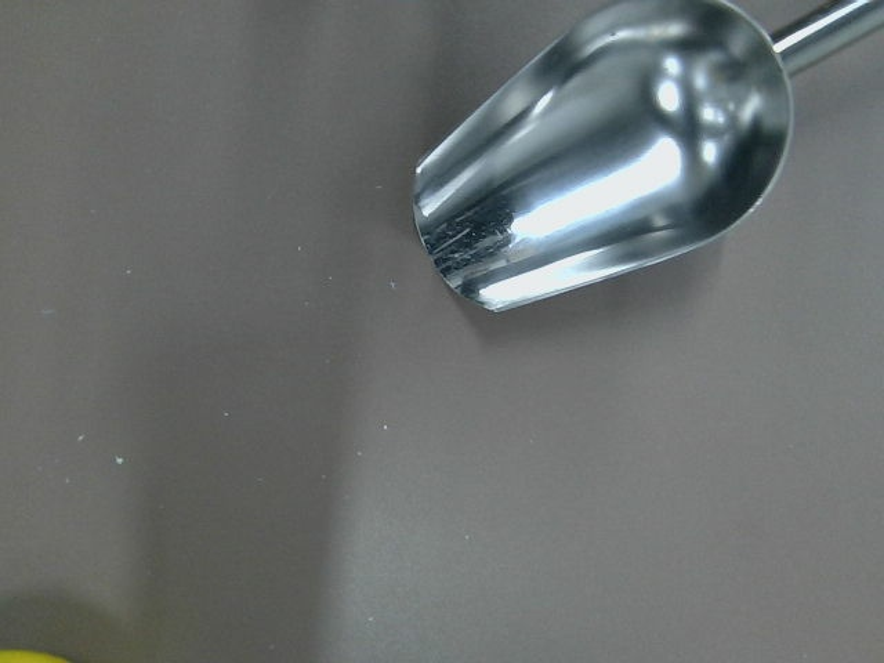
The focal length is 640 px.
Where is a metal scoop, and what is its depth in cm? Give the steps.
Position in the image: (607, 154)
Edges: (576, 27), (730, 227)
Span in the image = sqrt((730 - 576)^2 + (227 - 27)^2) = 252 px
True span ≈ 9.7 cm
Depth = focal length * true span / span in the image = 640 * 9.7 / 252 = 24.6 cm
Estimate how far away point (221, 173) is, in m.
0.277
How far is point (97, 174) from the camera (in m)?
0.276
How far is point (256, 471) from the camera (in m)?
0.284
